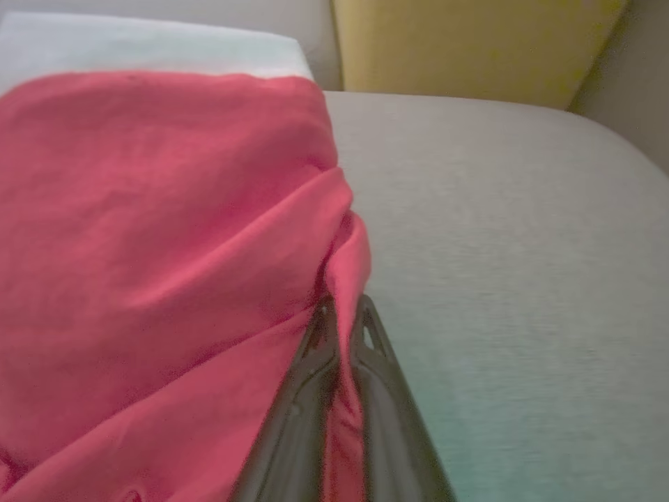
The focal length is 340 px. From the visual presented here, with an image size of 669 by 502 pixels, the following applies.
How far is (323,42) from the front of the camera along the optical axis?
525 mm

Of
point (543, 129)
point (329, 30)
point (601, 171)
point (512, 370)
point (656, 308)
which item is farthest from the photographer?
point (329, 30)

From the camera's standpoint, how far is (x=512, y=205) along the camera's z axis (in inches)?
9.33

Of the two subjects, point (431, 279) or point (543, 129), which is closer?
point (431, 279)

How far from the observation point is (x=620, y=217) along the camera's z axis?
241mm

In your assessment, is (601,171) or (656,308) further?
(601,171)

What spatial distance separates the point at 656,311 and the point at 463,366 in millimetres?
129

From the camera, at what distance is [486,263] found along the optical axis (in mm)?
200

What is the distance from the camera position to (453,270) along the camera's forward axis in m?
0.196

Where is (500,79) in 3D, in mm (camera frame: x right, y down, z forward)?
(202, -210, 428)

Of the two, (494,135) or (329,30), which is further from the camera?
(329,30)

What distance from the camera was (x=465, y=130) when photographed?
0.995 feet

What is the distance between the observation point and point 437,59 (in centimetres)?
41.3

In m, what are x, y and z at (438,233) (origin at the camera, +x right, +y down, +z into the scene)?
(0.065, -0.011, 0.213)

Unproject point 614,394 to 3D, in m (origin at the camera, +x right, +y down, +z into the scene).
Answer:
(0.135, 0.069, 0.154)

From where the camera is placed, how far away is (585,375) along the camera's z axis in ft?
0.525

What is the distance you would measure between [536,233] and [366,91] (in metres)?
0.330

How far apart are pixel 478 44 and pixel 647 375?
38.0 centimetres

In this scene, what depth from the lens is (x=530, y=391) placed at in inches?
6.05

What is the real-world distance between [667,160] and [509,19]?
0.747ft

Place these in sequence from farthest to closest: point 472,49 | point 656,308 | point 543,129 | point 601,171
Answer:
point 472,49
point 543,129
point 601,171
point 656,308

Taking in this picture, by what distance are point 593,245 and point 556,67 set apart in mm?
315

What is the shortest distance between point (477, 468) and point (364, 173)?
0.188 meters
